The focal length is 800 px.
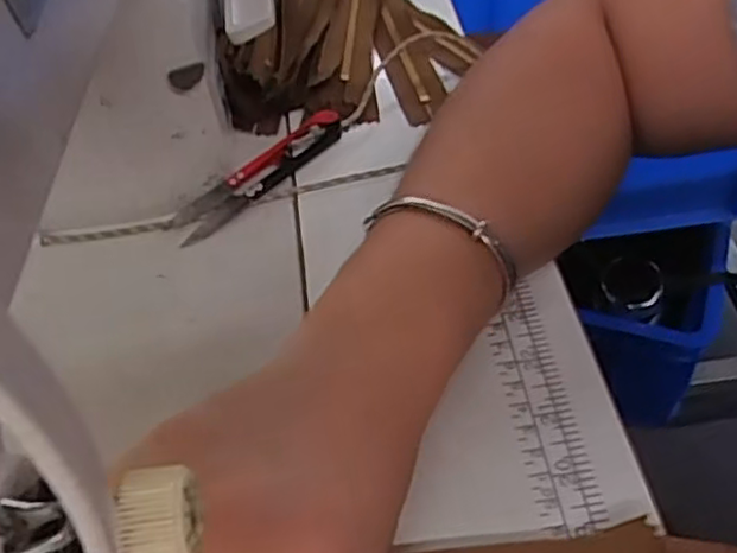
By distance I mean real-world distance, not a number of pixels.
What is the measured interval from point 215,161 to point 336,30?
0.131 metres

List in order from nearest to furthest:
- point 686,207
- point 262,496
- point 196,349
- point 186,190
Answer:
point 262,496
point 196,349
point 186,190
point 686,207

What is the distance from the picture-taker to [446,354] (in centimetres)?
27.8

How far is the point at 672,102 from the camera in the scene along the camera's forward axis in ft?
1.114

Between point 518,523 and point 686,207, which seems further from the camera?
point 686,207

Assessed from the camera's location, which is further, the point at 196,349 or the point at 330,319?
the point at 196,349

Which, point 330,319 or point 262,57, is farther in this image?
point 262,57

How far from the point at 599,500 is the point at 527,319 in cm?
8.3

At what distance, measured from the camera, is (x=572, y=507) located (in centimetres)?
27.9

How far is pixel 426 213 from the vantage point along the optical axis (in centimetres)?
29.6

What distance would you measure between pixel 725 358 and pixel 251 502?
0.920 meters

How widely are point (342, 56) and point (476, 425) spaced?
242 millimetres

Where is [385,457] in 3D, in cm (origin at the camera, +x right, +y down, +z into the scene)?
(0.5, 5.5, 24.2)

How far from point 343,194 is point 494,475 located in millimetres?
167

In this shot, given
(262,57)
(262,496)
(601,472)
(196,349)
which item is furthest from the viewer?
(262,57)

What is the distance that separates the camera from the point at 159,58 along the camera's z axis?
33.7 cm

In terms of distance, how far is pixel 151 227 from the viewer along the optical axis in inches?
15.28

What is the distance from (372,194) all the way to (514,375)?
127mm

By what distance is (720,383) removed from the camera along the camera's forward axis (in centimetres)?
99.5

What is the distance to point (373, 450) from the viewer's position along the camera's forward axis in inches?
9.31

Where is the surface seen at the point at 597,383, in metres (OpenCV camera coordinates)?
(0.090, 0.042, 0.314)

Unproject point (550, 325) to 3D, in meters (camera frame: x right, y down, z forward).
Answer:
(0.075, 0.020, 0.333)

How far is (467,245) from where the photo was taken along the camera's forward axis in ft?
0.951
